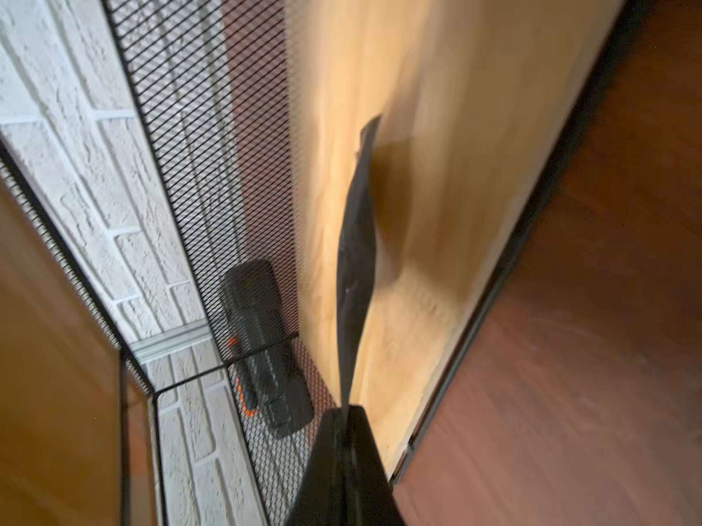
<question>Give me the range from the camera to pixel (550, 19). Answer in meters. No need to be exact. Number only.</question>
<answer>0.06</answer>
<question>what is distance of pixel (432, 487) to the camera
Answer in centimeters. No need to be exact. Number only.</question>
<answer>18</answer>
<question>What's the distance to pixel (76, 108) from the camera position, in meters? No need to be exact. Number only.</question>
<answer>0.34</answer>
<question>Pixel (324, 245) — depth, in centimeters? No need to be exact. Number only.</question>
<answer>19</answer>
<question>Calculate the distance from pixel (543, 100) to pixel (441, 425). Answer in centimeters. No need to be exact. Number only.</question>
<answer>14</answer>
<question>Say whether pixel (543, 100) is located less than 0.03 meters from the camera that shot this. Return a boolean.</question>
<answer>False</answer>
